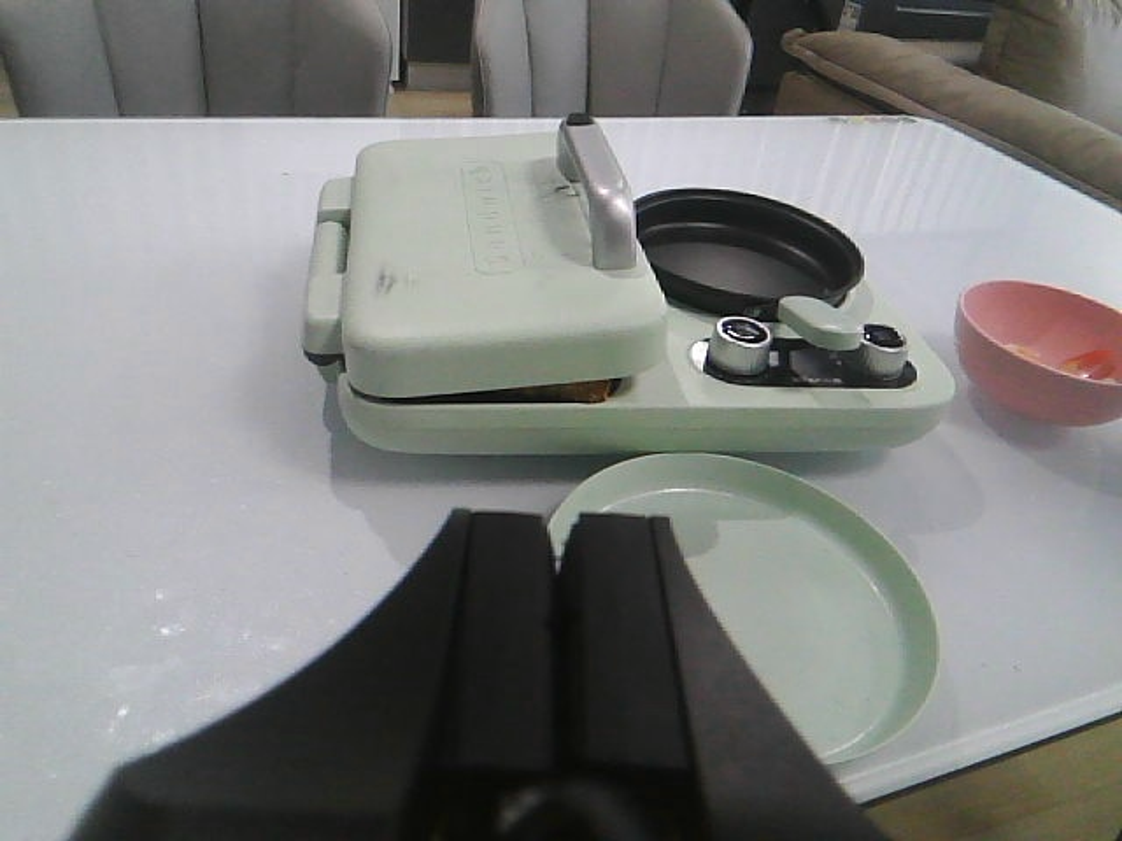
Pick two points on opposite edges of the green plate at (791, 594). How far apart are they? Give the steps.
Real size ≈ 17.5 cm
Edges: (619, 464), (923, 703)
Size in the image = √((923 − 619)² + (703 − 464)²) = 387 px
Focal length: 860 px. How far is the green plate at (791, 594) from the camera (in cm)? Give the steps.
Distance from the camera = focal length × real size / size in the image = 860 × 17.5 / 387 = 38.9 cm
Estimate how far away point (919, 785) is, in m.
0.351
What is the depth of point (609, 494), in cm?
44.4
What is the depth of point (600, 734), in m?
0.074
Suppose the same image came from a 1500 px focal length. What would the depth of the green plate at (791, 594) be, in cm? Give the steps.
Distance from the camera = focal length × real size / size in the image = 1500 × 17.5 / 387 = 67.8 cm
